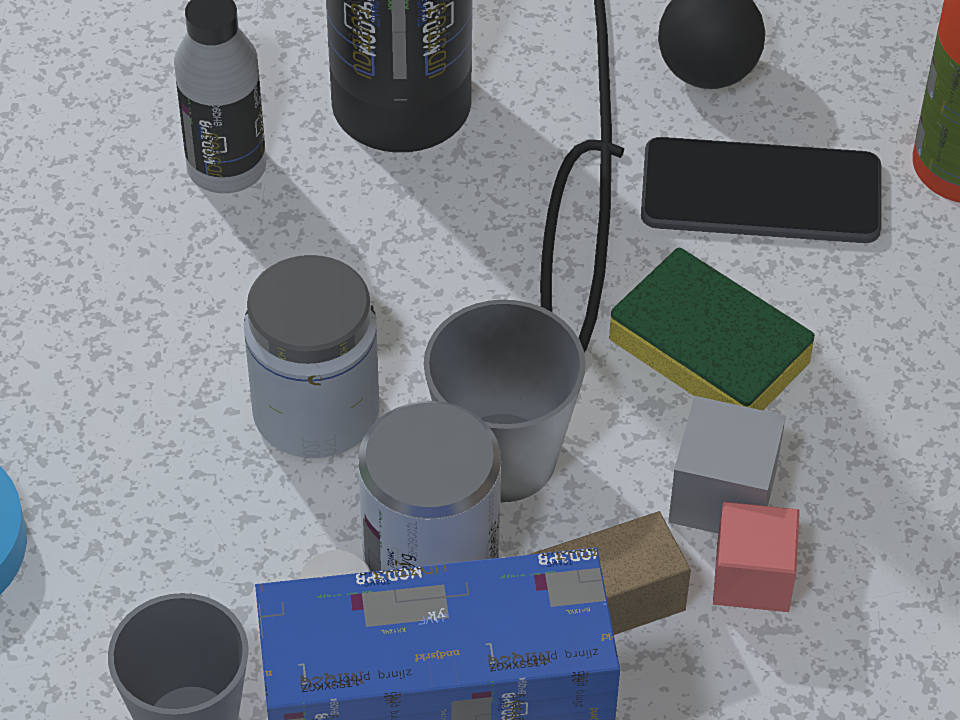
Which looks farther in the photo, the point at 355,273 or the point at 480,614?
the point at 355,273

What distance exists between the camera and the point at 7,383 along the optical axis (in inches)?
60.83

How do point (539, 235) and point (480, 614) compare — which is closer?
point (480, 614)

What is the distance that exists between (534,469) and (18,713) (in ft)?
1.006

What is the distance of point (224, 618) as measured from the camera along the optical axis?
53.86 inches

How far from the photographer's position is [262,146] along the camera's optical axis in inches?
64.04

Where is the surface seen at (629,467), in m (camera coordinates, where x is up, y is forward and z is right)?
(-0.061, 1.513, 0.084)

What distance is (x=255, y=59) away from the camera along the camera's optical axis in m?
1.572

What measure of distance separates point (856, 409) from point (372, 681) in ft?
1.495

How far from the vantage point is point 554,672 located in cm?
118.8

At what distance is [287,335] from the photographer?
56.59 inches

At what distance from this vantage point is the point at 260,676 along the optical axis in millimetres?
1429

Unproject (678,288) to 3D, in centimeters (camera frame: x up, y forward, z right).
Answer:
(4.2, 155.6, 11.5)

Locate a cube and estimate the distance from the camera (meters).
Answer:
(756, 557), 1.428 meters

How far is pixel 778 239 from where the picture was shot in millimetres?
1615

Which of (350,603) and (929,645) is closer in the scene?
(350,603)

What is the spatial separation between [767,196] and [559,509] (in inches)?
10.19

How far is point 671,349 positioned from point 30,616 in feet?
1.277
